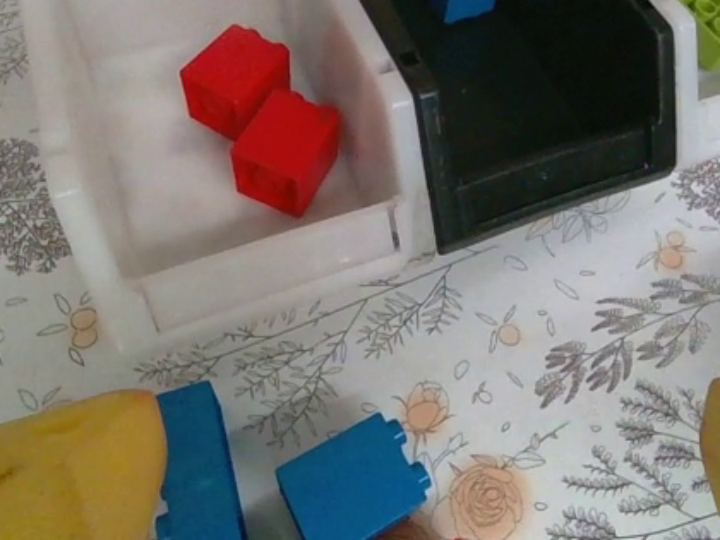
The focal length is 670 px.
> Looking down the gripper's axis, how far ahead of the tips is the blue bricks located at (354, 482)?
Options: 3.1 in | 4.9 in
3.1 in
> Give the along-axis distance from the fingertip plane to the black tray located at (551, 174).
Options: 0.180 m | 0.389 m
0.180 m
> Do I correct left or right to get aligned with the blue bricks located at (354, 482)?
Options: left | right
left
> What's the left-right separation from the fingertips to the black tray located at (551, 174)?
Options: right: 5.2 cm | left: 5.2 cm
right: 5.2 cm
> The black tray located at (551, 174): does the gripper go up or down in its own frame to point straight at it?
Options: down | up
down
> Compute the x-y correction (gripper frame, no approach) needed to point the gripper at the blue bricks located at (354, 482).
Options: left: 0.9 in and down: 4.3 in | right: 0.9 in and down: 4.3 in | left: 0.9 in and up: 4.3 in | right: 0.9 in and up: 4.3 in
left: 0.9 in and down: 4.3 in
